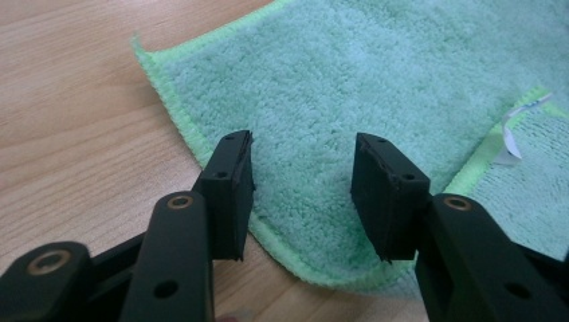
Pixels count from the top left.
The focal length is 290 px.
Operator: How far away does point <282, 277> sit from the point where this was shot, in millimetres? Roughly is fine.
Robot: about 99 millimeters
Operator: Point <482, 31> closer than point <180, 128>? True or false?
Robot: false
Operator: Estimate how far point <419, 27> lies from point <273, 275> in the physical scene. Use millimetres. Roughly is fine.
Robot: about 136 millimeters
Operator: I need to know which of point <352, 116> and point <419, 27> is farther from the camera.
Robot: point <419, 27>
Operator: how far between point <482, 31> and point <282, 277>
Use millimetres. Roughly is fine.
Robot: about 160 millimeters
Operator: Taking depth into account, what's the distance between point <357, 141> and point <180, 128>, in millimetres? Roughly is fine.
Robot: about 61 millimeters
